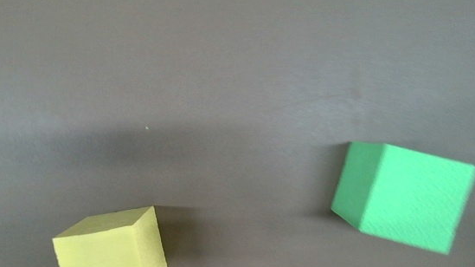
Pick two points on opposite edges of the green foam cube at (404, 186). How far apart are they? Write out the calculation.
Actual span ≈ 6.1 cm
Edge pixels: (391, 239), (414, 150)
Span in the image = √((414 - 391)² + (239 - 150)²) = 92 px
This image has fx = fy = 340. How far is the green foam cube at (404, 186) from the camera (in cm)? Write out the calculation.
Depth = focal length · actual span / span in the image = 340 · 6.1 / 92 = 22.5 cm
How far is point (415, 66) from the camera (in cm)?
26.2
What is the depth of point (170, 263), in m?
0.30
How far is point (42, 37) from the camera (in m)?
0.28
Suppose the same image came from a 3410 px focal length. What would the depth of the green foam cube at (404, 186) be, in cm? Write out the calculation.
Depth = focal length · actual span / span in the image = 3410 · 6.1 / 92 = 226.1 cm
